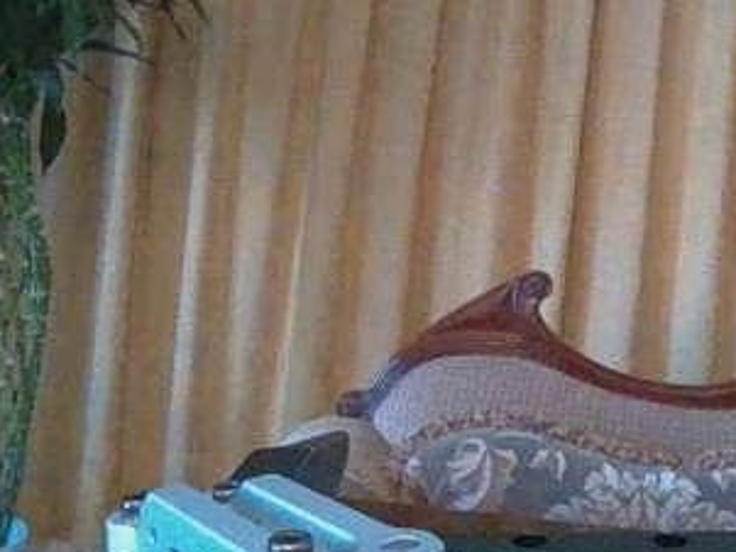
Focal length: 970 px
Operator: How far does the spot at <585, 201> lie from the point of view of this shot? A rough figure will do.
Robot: 89 inches
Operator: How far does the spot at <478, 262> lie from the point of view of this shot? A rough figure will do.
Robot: 91 inches
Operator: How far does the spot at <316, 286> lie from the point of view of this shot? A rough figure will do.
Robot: 95 inches
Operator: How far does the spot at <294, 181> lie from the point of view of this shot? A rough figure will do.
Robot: 94 inches
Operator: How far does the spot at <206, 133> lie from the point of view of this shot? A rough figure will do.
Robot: 95 inches
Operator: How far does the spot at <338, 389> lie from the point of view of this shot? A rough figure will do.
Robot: 94 inches
